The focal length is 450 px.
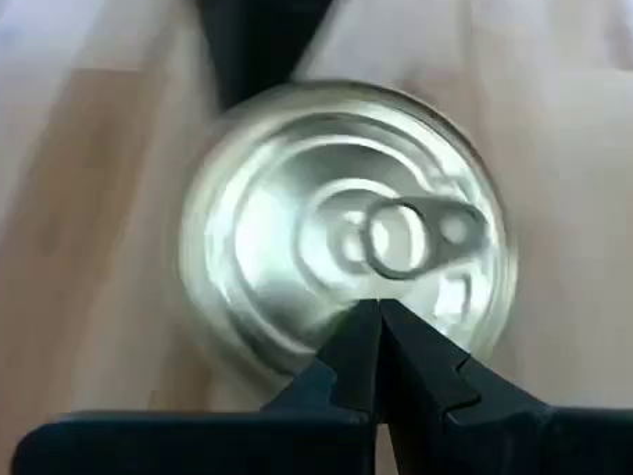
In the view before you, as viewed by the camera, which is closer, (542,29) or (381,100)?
(381,100)

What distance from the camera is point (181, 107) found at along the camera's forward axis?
0.168 meters

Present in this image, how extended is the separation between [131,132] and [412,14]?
4.82 inches

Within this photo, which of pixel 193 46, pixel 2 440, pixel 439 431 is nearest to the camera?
pixel 439 431

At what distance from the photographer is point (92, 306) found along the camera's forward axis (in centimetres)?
13.7

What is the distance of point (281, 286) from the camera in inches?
4.79

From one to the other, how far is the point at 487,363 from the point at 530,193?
0.203ft

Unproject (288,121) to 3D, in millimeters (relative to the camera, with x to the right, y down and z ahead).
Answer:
(-8, -33, 128)

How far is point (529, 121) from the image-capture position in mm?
164

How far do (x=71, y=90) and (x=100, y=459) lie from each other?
0.560 ft

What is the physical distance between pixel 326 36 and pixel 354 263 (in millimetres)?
105

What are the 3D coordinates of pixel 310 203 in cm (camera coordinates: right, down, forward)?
(-0.2, -0.9, 12.6)

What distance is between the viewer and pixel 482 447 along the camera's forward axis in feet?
0.154

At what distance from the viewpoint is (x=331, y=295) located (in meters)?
0.122

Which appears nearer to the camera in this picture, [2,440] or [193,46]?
[2,440]

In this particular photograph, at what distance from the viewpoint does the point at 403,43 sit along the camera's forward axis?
180mm

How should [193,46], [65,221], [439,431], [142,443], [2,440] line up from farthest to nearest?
1. [193,46]
2. [65,221]
3. [2,440]
4. [439,431]
5. [142,443]

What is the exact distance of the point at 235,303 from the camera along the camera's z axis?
0.120 metres

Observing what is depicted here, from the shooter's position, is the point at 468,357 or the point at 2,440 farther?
the point at 2,440

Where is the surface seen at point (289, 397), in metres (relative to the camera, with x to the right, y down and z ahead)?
(-0.004, 0.022, 0.062)

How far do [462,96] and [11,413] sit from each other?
17.7cm

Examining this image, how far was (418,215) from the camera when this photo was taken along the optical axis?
0.128m

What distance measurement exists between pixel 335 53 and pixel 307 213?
8.5 centimetres
